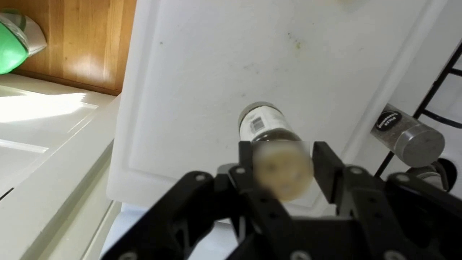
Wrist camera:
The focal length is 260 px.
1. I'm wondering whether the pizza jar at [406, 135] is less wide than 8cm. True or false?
true
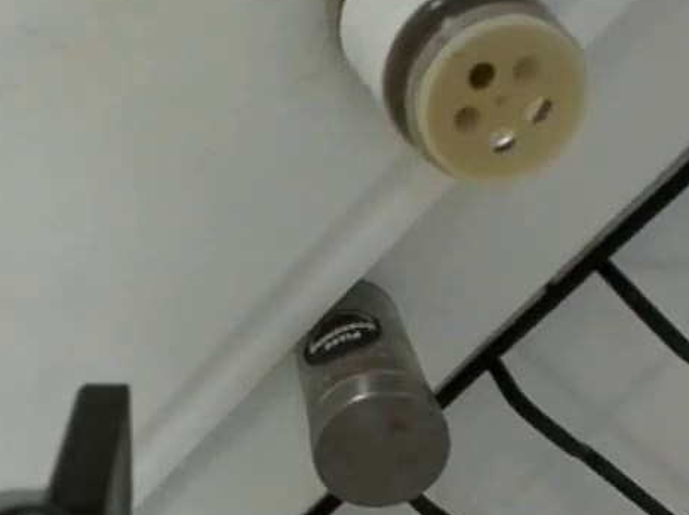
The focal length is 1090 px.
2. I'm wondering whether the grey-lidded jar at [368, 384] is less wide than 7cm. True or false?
true
